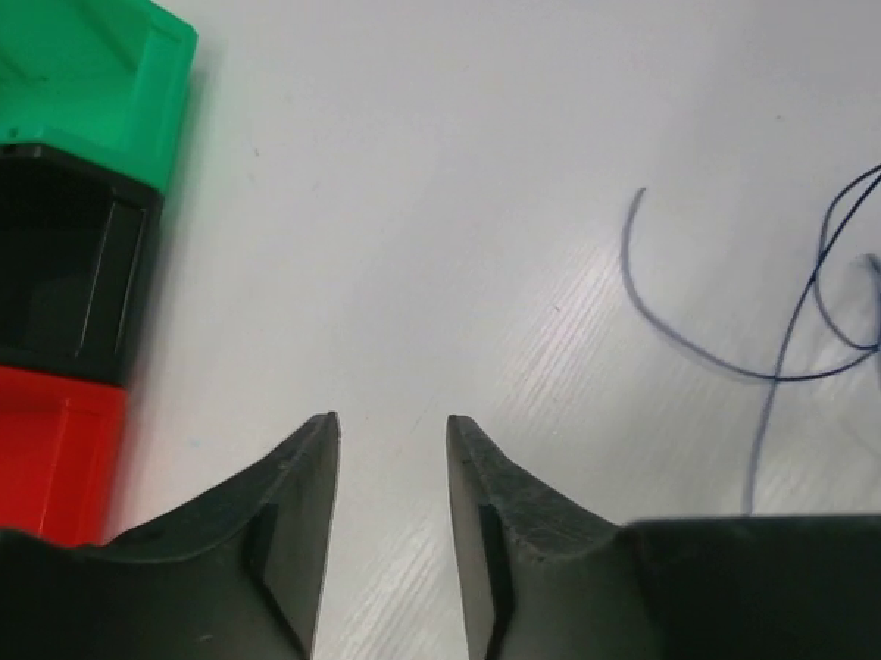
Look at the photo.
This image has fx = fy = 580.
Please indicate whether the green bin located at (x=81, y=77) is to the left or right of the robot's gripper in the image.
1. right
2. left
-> 2
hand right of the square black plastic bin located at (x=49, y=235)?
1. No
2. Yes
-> 2
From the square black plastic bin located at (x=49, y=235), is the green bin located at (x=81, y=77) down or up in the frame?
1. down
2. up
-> 2
